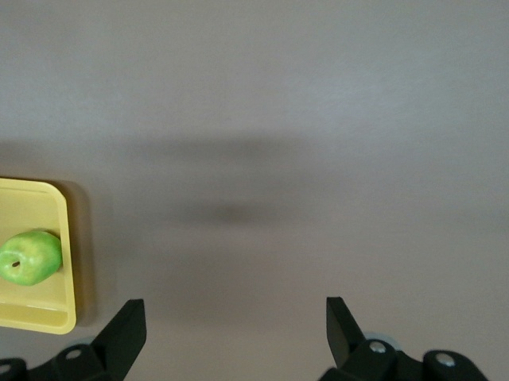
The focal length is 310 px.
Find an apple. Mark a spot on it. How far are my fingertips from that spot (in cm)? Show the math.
Where the fingertips would meet: at (236, 303), depth ≈ 16.4 cm
Apple: at (30, 255), depth ≈ 44.6 cm
Ahead = object depth - fingertip depth = 44.6 - 16.4 = 28.2 cm
Right of the fingertips ≈ -32.0 cm
Down from the fingertips ≈ 3.5 cm
Straight-line distance = √(ahead² + right² + down²) = √(28.2² + (-32.0)² + 3.5²) = 42.8 cm
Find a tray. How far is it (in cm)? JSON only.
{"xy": [43, 307], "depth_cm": 54.1}
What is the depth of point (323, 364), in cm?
49.2
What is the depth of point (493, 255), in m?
0.415
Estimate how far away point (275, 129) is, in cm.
42.0
